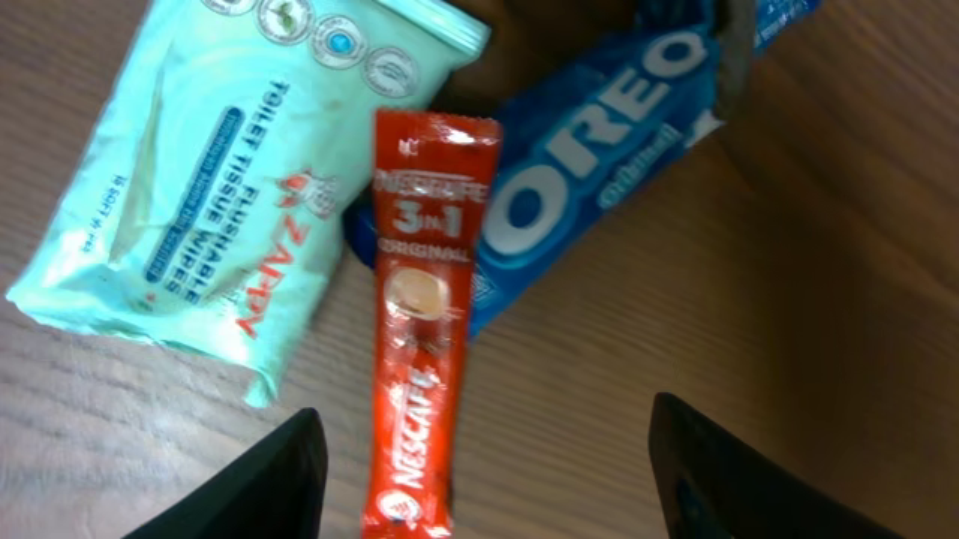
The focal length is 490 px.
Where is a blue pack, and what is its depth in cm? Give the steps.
Pixel: (610, 120)
Opposite edges: (525, 92), (619, 203)
Apparent size = √((619 - 525)² + (203 - 92)²) = 145 px
True size ≈ 4.5 cm
Depth = focal length · true size / apparent size = 490 · 4.5 / 145 = 15.2 cm
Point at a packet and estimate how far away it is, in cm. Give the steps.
Pixel: (188, 255)
Opposite edges: (111, 97), (340, 211)
Apparent size = √((340 - 111)² + (211 - 97)²) = 256 px
True size ≈ 6.4 cm
Depth = focal length · true size / apparent size = 490 · 6.4 / 256 = 12.2 cm
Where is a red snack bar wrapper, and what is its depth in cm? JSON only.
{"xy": [438, 148], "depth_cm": 12.0}
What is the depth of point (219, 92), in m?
0.124
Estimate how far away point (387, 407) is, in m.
0.156
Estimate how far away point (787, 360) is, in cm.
21.8
